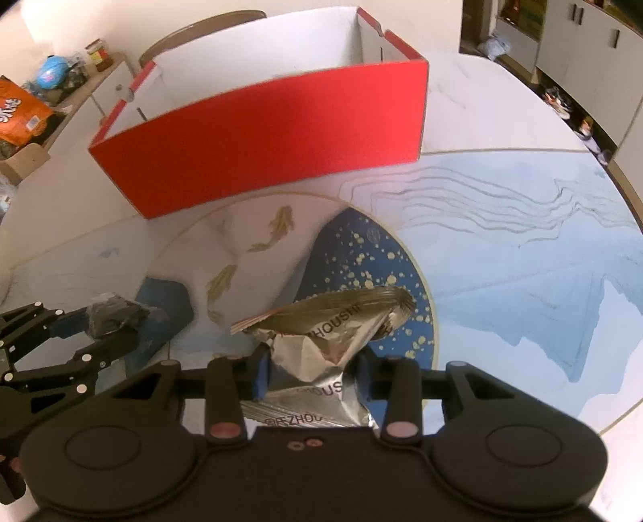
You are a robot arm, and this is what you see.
1. What distance is there between the surface at (454, 256) and the surface at (472, 78)? In cm, please. Format: JSON
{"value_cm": 33.5}
2. Is it the case that the surface at (287, 363) lies farther from the camera than the surface at (208, 104)? Format: JSON
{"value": false}
3. I want to know how far the surface at (290, 30) is from the surface at (527, 194). In cm, please. Format: JSON
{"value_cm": 33.8}
4. depth check: the surface at (527, 194) vs the surface at (472, 78), which is farther
Format: JSON
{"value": "surface at (472, 78)"}
5. The surface at (102, 131) is how far from the camera? In cm, please. Format: JSON
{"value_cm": 19.9}
6. Determine whether the surface at (454, 256) is positioned at a distance of less than 50cm from the camera. Format: JSON
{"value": true}
